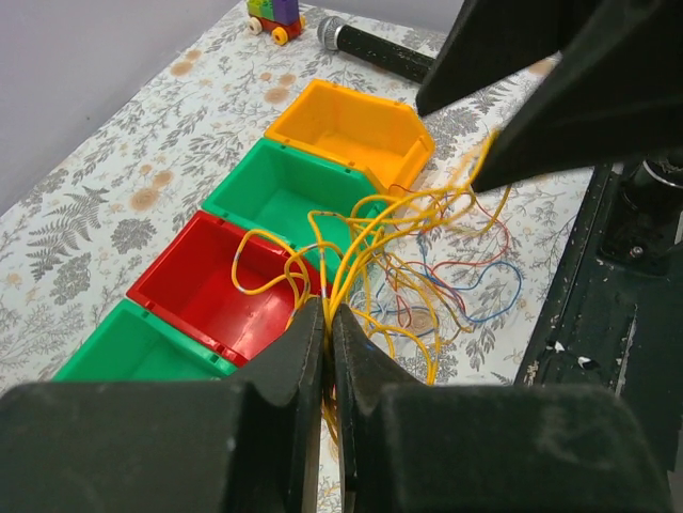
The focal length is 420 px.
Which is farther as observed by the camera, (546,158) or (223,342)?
(223,342)

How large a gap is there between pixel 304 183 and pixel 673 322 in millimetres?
428

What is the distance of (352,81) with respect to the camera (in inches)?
26.14

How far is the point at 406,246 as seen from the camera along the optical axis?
502 mm

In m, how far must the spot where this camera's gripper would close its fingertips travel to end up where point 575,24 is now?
0.175

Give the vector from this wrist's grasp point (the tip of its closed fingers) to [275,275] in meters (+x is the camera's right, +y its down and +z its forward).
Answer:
(-0.063, -0.001, 0.320)

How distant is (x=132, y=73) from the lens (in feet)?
2.332

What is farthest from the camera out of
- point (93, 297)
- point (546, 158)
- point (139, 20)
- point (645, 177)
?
point (139, 20)

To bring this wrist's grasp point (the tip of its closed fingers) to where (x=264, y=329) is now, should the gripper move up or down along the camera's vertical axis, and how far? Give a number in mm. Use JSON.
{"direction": "down", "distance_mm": 59}

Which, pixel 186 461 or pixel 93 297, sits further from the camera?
pixel 93 297

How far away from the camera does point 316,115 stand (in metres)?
0.568

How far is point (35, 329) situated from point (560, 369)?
23.32 inches

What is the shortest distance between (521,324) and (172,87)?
0.652m

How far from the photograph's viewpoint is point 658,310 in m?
0.432

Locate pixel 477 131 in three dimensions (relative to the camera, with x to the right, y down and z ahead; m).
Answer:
(0.202, -0.179, 0.582)

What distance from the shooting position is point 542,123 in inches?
5.61

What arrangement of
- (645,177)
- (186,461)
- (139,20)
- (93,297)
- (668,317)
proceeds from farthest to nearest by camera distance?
(139,20), (93,297), (645,177), (668,317), (186,461)

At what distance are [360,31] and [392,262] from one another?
0.408m

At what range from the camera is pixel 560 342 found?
43.0cm

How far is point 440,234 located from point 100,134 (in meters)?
0.554

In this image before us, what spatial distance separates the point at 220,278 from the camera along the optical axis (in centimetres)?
50.3

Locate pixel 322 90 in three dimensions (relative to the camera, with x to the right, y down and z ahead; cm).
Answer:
(-1.3, -22.3, 54.7)

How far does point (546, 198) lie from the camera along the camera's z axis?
51.6cm

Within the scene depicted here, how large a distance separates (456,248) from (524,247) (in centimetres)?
7.8

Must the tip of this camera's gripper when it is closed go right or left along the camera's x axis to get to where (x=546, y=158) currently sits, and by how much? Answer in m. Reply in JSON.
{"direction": "right", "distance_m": 0.081}

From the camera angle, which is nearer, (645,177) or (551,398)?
(551,398)

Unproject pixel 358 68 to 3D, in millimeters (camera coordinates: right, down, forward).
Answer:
(41, -311, 678)
